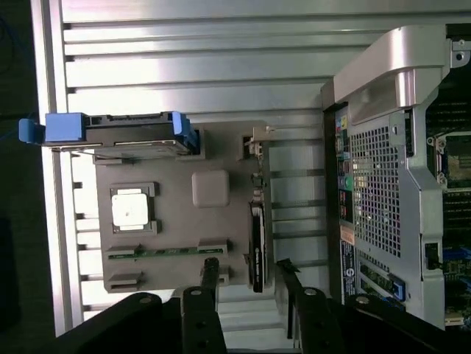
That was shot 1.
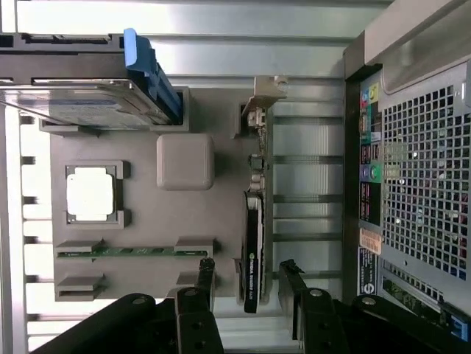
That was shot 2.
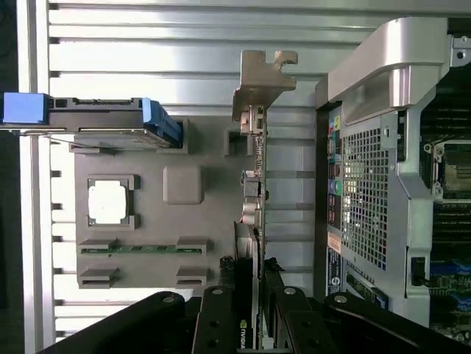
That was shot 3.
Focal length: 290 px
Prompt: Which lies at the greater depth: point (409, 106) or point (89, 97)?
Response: point (89, 97)

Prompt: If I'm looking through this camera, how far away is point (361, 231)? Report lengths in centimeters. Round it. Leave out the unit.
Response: 26

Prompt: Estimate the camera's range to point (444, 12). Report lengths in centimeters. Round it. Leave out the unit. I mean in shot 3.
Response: 35

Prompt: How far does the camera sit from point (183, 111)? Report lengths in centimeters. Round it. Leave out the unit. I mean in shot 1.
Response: 37

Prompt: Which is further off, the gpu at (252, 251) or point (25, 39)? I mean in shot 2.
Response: gpu at (252, 251)

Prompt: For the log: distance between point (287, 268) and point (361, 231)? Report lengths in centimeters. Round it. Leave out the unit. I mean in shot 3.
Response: 13

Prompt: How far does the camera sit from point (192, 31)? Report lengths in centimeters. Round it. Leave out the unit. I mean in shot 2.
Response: 29

